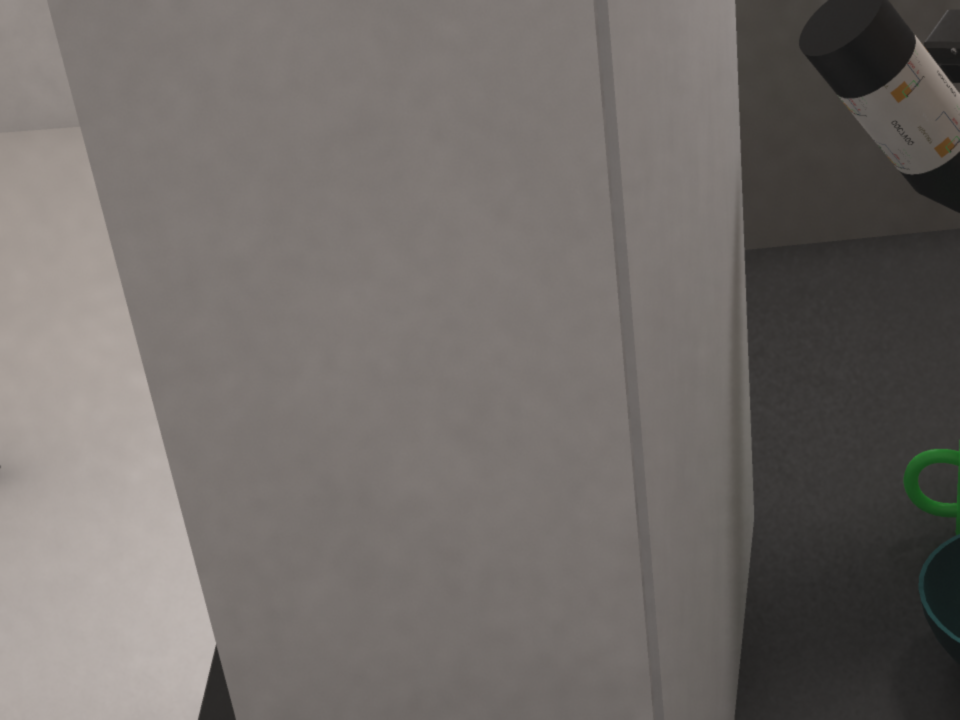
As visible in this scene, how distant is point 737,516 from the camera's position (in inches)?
39.19

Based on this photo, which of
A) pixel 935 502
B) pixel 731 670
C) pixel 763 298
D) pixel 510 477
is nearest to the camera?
pixel 510 477

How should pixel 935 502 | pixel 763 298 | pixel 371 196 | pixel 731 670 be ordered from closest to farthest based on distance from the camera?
1. pixel 371 196
2. pixel 731 670
3. pixel 935 502
4. pixel 763 298

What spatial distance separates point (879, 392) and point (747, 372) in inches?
9.78

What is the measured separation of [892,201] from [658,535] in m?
0.983

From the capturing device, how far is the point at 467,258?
0.527 m

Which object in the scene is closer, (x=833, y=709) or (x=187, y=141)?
(x=187, y=141)

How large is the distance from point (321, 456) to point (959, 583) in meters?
0.588

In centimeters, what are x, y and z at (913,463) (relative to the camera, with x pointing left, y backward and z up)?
(-30.3, -108.8, -7.2)

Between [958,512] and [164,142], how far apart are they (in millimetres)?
740

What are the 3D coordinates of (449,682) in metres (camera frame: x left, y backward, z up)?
(0.012, -0.630, -0.131)

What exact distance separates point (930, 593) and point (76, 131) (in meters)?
3.196

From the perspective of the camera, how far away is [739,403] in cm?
100.8

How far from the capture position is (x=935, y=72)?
98.6 cm

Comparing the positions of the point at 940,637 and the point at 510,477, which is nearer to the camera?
the point at 510,477

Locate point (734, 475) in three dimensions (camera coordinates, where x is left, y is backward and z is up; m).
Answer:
(-0.159, -0.970, -0.072)

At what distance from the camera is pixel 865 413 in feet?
4.122

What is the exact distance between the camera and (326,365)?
0.562 meters

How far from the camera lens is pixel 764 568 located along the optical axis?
1102 mm

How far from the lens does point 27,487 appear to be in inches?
96.43

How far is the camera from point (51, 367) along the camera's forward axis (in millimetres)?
2786

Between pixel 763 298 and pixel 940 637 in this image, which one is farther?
pixel 763 298

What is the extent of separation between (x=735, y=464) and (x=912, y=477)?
7.24 inches
